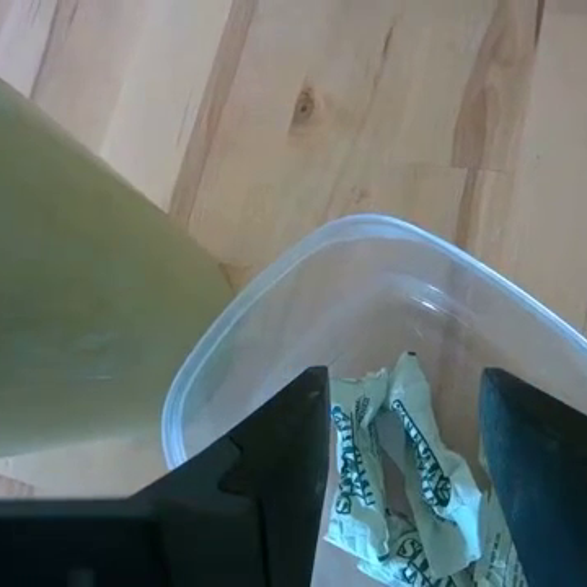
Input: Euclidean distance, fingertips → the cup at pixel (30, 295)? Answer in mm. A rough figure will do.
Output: 75 mm
